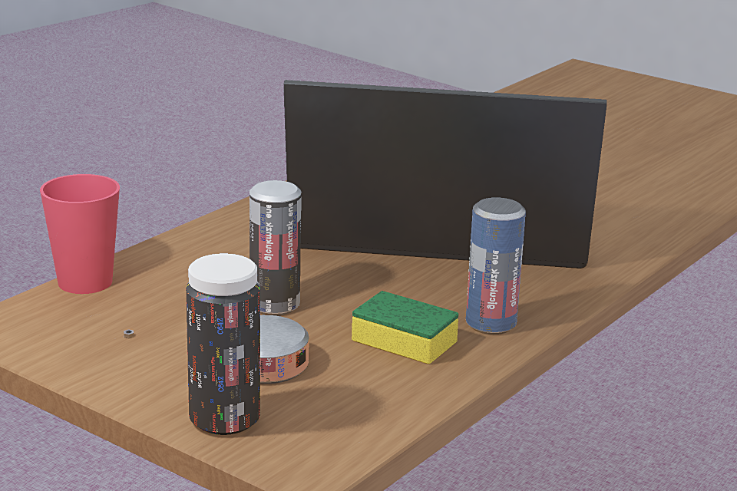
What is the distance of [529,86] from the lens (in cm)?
225.8

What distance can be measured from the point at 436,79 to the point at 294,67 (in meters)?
0.462

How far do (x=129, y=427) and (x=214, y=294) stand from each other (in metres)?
0.165

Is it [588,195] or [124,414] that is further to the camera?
[588,195]

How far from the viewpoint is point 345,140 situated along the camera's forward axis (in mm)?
1559

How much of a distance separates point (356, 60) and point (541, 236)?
3.115 metres

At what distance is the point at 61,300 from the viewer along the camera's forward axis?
1.514 metres

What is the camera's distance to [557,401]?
2.662 metres

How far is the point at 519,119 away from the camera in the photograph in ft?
4.985

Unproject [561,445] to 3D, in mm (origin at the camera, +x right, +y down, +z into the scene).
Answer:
(340, 352, 2521)

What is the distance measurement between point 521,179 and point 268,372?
38.8 cm

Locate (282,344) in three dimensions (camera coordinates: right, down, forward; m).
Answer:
(-0.082, 0.095, 1.363)

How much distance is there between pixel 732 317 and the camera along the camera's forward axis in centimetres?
300.9

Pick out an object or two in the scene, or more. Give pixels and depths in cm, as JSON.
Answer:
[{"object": "jar", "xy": [223, 344], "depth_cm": 123.4}, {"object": "laptop", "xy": [440, 166], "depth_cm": 156.6}]

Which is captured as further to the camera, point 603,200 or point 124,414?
point 603,200

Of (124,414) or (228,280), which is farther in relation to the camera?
(124,414)

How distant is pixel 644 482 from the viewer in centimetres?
242.1

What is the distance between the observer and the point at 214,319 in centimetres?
122.4
